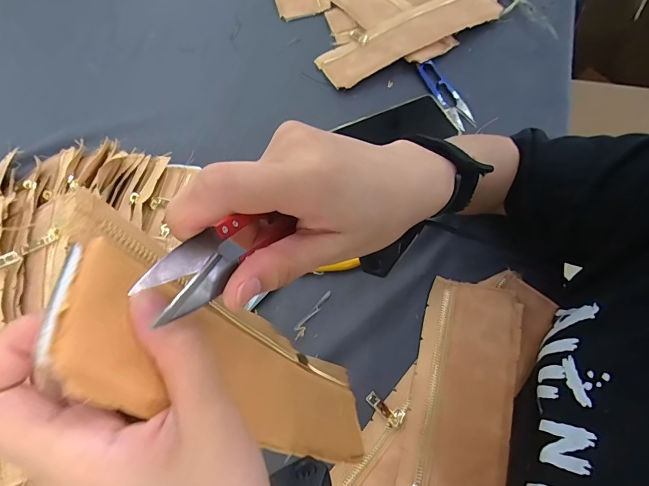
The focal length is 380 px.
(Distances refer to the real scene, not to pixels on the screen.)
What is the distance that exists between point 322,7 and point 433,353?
509 millimetres

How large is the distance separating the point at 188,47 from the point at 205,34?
0.03m

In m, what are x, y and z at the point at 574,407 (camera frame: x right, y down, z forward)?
(0.170, 0.112, 0.261)

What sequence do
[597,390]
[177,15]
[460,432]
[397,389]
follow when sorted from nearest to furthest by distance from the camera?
[597,390]
[460,432]
[397,389]
[177,15]

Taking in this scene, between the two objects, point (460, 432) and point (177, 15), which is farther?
point (177, 15)

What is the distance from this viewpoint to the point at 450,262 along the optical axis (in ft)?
1.27

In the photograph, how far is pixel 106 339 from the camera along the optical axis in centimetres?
12.4

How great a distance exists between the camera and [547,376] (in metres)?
0.29

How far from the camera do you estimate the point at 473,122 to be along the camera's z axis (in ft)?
1.52

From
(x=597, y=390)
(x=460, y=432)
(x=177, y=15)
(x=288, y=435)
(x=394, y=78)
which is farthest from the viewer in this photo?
(x=177, y=15)

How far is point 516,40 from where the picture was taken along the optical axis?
50.4 cm

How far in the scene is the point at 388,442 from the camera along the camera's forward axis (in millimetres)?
318

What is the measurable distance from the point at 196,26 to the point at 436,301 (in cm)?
51.4

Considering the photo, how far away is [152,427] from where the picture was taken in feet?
0.43

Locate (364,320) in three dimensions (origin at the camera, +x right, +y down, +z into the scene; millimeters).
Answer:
(40, 77, 378)

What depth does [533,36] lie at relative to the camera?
0.51 m

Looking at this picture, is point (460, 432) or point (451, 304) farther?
point (451, 304)

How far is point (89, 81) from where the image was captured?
587mm

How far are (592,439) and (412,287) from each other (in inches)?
7.13

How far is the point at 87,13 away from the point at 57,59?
3.24 inches

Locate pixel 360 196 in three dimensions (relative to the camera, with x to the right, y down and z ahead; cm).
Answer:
(1.5, -2.0, 16.3)

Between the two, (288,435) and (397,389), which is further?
(397,389)

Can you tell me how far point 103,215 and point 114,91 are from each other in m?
0.54
